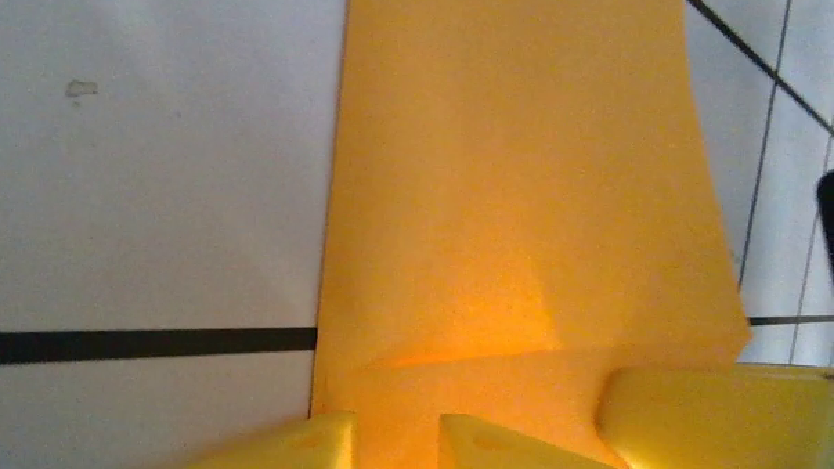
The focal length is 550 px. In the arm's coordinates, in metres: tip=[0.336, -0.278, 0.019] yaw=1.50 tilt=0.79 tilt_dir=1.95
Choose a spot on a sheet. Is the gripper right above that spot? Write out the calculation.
Sheet: at (516, 180)
Spot straight below the gripper: (367, 422)
Gap right in the picture ≈ 0.042 m
Gap up in the picture ≈ 0.043 m
Picture right, in the arm's axes = (cos(yaw), sin(yaw)) = (cos(1.50), sin(1.50)) = (0.071, 0.997)
Picture up, in the arm's axes = (-sin(yaw), cos(yaw)) = (-0.997, 0.071)
Move = gap right · picture right + gap up · picture up = 0.042 · (0.071, 0.997) + 0.043 · (-0.997, 0.071) = (-0.040, 0.045) m
New position = tip + move = (0.336, -0.278) + (-0.040, 0.045) = (0.296, -0.233) m
Length of the move = √((-0.040)² + 0.045²) = 0.060 m
Lined up (within 0.02 m)? 0.060 ≥ 0.02, so no
